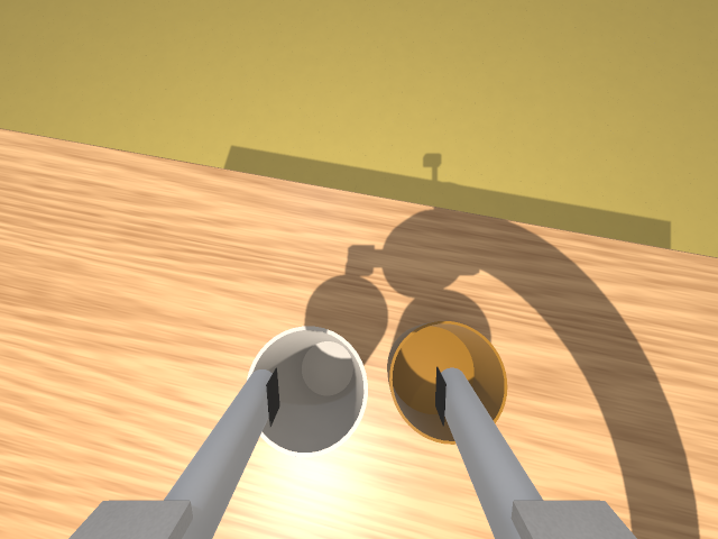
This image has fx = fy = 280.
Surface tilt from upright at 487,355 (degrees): 1°
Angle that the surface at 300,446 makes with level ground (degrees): 82°
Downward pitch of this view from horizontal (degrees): 78°
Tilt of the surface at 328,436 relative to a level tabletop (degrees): 83°
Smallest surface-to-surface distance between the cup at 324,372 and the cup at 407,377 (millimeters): 23 mm
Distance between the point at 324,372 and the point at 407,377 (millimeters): 90 mm
